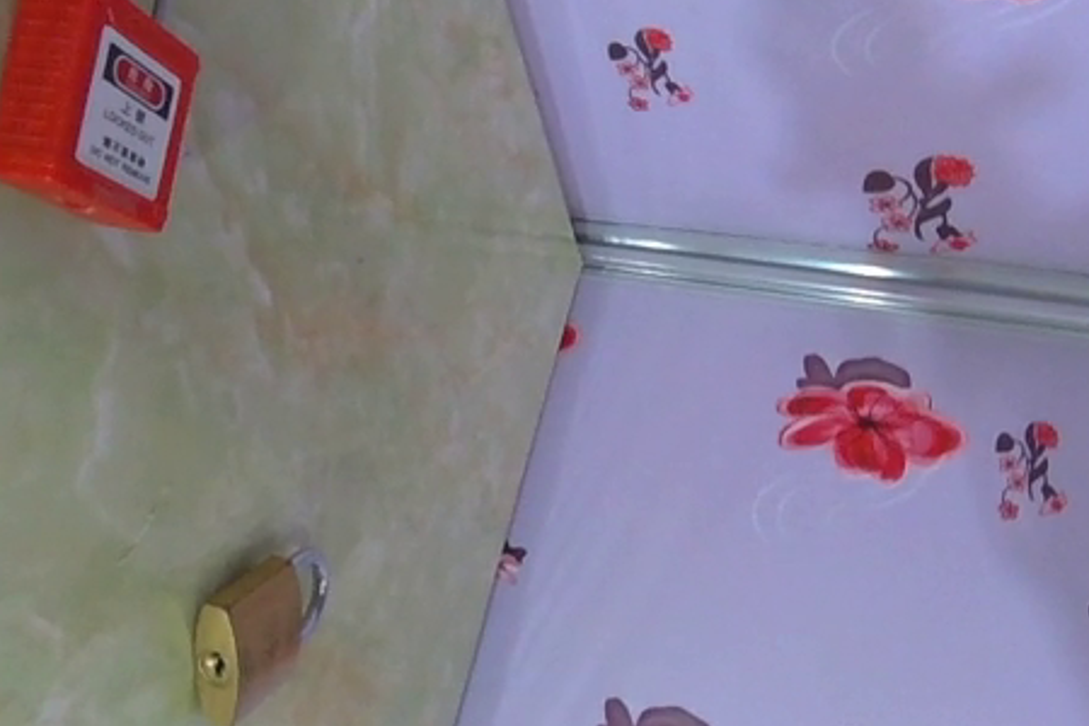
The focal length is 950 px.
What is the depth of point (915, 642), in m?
0.603
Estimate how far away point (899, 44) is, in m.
0.478
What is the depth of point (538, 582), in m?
0.668
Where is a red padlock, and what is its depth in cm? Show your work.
Position in the image: (95, 98)
Edges: (13, 24), (197, 64)
Apparent size = √((197 - 13)² + (64 - 24)²) = 188 px
Actual size ≈ 4.1 cm
Distance = focal length · actual size / apparent size = 950 · 4.1 / 188 = 20.7 cm
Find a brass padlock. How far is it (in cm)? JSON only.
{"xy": [255, 623], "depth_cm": 31.5}
